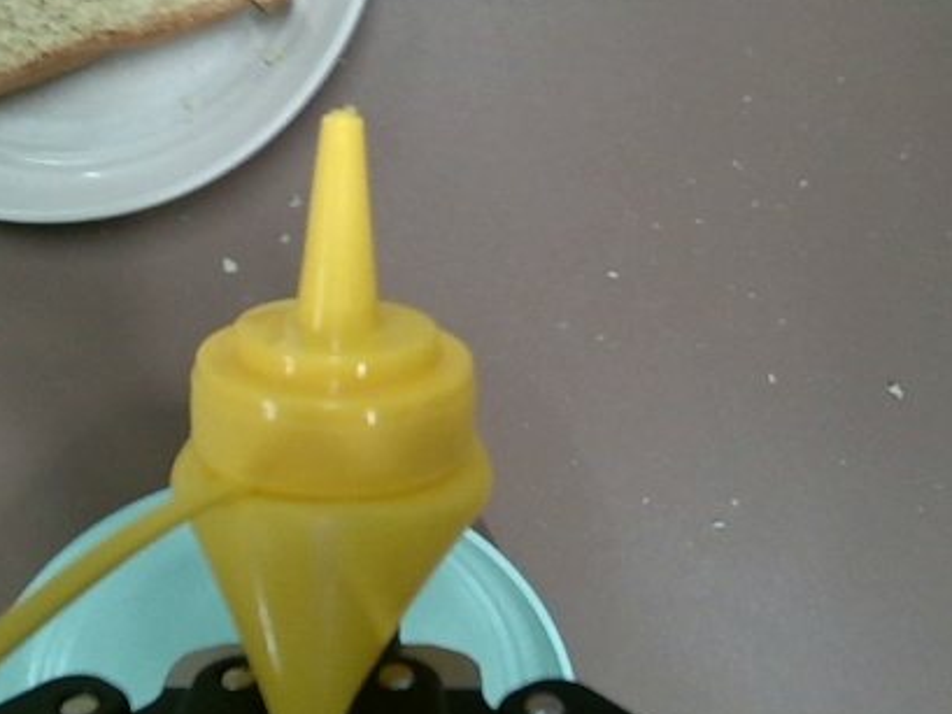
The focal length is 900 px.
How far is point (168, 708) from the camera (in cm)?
11.6
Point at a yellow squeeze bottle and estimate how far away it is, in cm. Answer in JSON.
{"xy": [334, 398], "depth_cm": 10.9}
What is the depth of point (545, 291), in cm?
30.3
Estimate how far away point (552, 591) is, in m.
0.319
